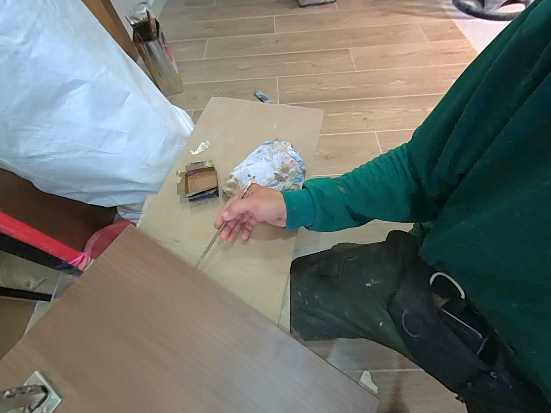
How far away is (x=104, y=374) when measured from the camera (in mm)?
325

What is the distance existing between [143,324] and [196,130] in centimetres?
41.0

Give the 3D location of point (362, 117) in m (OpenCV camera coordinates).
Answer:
(0.379, -0.387, 1.016)

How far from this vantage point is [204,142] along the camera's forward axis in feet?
1.762

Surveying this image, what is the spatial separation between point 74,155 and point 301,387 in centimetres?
54.9

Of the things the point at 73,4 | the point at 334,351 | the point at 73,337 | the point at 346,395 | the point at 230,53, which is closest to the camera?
the point at 346,395

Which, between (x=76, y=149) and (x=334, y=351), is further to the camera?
(x=334, y=351)

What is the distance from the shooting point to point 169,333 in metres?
0.344

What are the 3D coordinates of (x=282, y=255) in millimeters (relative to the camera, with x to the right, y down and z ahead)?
(12, 86, 411)

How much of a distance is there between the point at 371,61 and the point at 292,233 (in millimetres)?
1232

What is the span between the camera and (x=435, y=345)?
348 mm

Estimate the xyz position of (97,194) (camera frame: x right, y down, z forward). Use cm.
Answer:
(-41.3, -2.8, 54.1)

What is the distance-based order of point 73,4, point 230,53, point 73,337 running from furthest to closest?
point 230,53 → point 73,4 → point 73,337

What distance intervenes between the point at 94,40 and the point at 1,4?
0.143m

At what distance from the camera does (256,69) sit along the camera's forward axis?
3.956 feet

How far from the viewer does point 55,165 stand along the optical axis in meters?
0.435

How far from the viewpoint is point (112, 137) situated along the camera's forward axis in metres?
0.471

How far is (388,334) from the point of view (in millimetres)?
417

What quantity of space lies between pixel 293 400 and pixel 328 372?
0.188 feet

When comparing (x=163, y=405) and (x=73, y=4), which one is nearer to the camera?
(x=163, y=405)

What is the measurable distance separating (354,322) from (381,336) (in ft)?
0.169

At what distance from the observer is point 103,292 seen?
37.6 centimetres

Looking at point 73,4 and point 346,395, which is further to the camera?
point 73,4
